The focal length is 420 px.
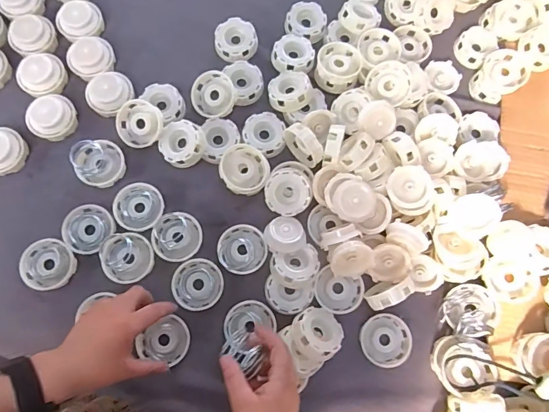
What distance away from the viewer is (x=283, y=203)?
528 mm

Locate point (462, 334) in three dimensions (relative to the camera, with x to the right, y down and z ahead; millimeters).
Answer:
(216, 147, 477)

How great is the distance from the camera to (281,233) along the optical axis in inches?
20.56

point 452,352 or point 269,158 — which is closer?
point 452,352

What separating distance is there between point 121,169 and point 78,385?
267 millimetres

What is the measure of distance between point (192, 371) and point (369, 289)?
0.236m

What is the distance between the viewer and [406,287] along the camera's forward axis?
48.1cm

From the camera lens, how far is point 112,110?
551 millimetres

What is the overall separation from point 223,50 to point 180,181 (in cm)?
19.8

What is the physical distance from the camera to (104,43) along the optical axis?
567 millimetres

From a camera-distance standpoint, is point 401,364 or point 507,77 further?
point 507,77

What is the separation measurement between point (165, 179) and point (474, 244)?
39.3cm

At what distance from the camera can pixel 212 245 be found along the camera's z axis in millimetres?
533

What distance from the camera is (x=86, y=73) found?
1.825ft

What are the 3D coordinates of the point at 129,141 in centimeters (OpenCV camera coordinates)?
(-19.4, -8.6, 55.7)

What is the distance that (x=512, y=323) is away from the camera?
50.2 cm

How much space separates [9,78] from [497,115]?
2.219ft

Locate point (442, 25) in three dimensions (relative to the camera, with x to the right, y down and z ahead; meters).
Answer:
(0.250, -0.268, 0.618)

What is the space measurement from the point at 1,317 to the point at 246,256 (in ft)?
1.015

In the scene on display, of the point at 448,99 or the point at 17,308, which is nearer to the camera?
the point at 17,308

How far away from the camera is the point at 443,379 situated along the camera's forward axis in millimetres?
487
